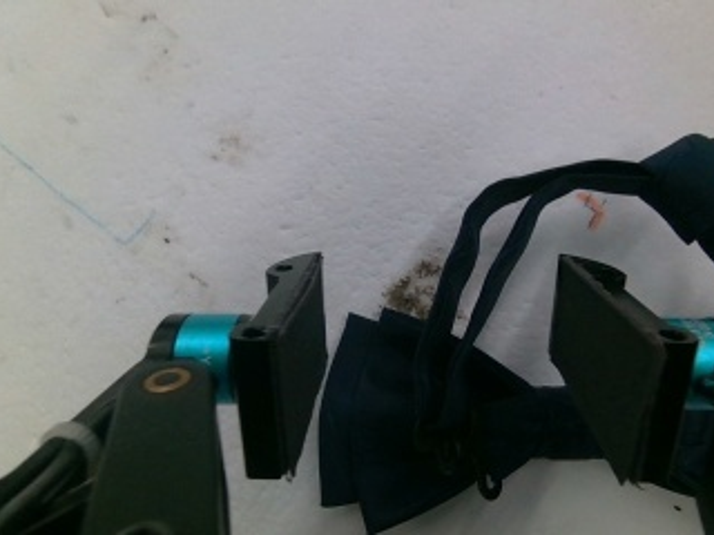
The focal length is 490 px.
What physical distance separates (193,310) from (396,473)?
0.072 metres

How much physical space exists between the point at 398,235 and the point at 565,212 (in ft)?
0.159

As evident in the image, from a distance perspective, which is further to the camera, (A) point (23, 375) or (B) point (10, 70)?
(B) point (10, 70)

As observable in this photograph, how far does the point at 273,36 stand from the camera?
155 mm

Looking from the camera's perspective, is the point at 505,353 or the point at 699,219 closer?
the point at 699,219

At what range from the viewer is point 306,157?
0.146 meters

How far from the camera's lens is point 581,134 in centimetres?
13.7

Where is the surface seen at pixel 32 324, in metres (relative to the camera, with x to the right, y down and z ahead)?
(-0.094, 0.016, 0.147)

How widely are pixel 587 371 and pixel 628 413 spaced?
14mm

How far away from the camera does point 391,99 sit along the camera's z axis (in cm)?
14.6

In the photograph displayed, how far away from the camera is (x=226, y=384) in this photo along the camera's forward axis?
7.7cm

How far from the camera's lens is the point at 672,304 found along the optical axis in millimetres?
127

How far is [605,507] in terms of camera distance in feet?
0.389

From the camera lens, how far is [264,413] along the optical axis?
0.074m

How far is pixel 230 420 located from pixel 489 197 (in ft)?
0.266

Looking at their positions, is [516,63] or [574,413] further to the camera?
[516,63]

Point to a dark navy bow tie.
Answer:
[411, 444]

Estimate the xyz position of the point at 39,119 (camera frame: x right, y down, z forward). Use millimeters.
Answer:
(-100, -47, 160)
